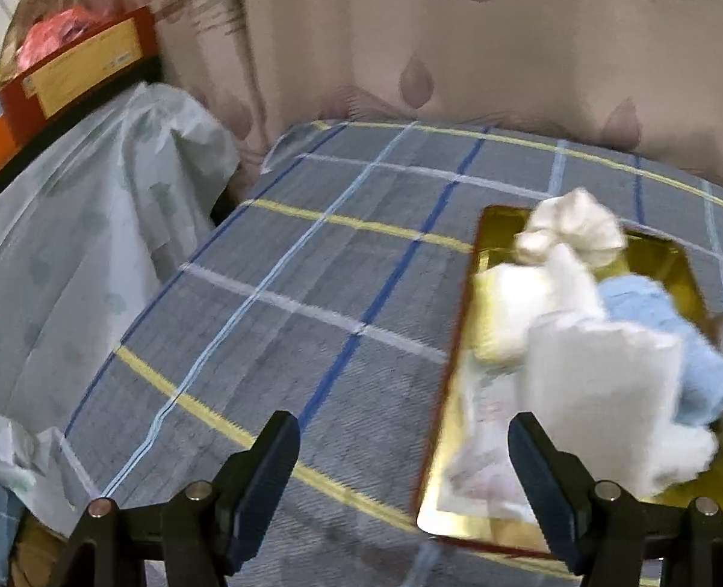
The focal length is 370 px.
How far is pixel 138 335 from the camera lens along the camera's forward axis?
0.304 m

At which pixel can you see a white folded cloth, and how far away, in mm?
(601, 388), 122 mm

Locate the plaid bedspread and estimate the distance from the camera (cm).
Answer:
(288,291), 30.9 cm

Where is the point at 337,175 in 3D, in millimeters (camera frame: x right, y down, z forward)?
(-31, -140, 426)

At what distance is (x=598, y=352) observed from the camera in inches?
4.86

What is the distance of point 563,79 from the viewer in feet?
1.140

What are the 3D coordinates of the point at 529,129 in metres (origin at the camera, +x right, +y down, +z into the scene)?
(0.220, -0.227, 0.428)

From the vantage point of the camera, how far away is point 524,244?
23.6 cm

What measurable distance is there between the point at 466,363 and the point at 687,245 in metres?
0.300

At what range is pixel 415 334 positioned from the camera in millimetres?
260

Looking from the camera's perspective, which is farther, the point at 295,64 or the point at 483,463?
the point at 295,64

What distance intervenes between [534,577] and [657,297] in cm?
18.4

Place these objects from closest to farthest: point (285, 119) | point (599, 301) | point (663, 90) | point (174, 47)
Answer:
point (599, 301), point (663, 90), point (285, 119), point (174, 47)

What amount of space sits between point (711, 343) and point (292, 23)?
1.910ft

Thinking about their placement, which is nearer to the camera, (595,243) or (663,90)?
(595,243)

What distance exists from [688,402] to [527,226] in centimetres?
16.8

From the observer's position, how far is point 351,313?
11.09 inches

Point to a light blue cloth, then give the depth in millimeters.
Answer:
[704,370], 121 millimeters

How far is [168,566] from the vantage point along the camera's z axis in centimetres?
4.8

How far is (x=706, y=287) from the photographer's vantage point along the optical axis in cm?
23.6
